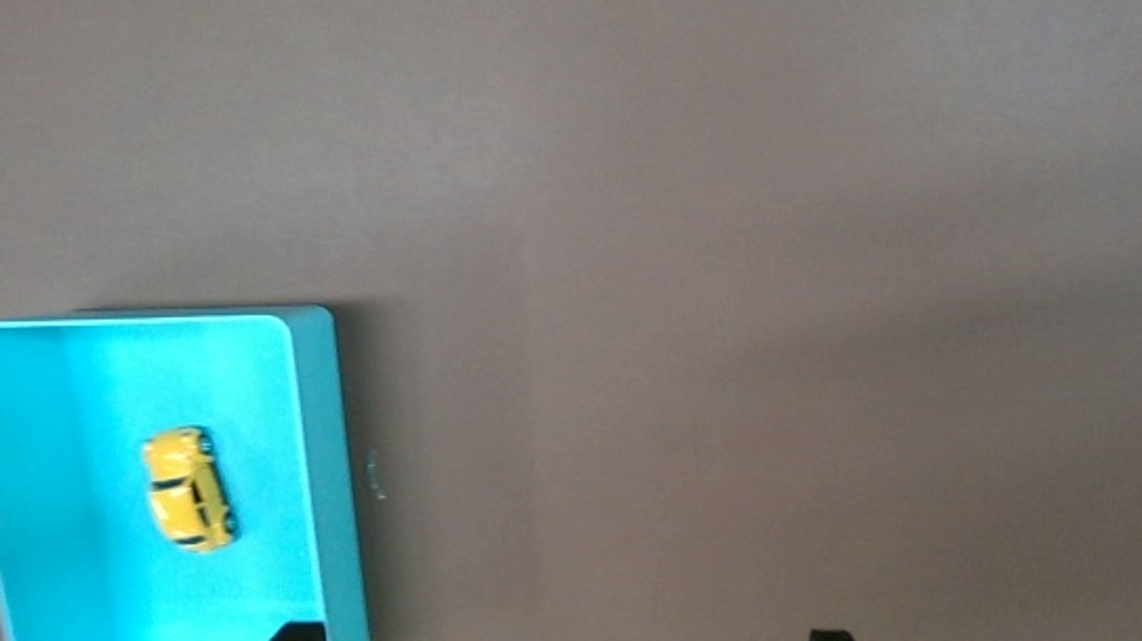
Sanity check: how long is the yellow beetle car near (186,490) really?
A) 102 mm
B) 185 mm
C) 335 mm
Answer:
A) 102 mm
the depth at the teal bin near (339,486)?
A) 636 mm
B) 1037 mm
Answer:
A) 636 mm
